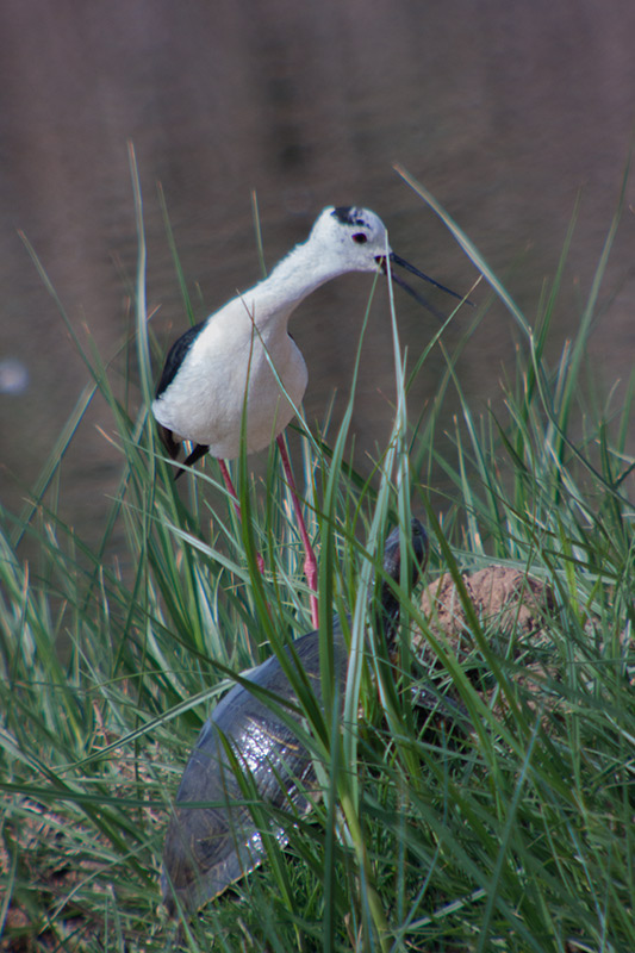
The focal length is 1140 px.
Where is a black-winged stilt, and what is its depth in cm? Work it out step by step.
Pixel: (263, 353)
Edges: (188, 463), (360, 210)
Apparent size = √((360 − 188)² + (463 − 210)²) = 306 px
Real size ≈ 21.0 cm
Distance = focal length × real size ÷ apparent size = 1140 × 21.0 ÷ 306 = 78.2 cm
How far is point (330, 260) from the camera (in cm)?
75.5
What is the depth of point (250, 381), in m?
0.777
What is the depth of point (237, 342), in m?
0.781
